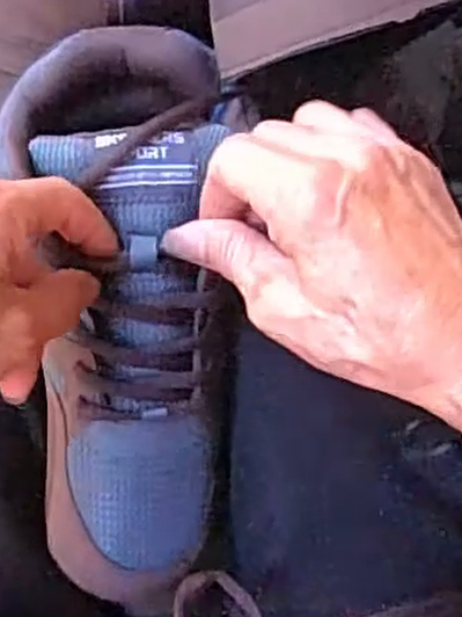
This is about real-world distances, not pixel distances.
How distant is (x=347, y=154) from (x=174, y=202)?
3.31 inches

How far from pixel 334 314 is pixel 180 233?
7.5 cm

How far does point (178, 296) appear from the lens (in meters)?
0.334

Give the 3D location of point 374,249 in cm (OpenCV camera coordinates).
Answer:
(4.2, -1.7, 25.8)

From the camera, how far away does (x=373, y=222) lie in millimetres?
259

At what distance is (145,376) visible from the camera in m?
0.339

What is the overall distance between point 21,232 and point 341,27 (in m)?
0.142

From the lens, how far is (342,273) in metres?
0.259

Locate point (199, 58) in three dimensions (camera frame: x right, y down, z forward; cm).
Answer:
(-1.4, -10.2, 35.0)

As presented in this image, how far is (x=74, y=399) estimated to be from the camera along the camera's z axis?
1.101ft

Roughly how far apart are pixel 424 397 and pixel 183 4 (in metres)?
0.195

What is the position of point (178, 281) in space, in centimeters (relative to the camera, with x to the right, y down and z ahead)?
(-2.2, -1.0, 33.3)

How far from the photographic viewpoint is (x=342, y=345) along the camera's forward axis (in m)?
0.266

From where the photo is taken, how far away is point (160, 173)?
0.321 m

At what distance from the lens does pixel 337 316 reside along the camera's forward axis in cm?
26.4

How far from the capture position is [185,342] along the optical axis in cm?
33.9
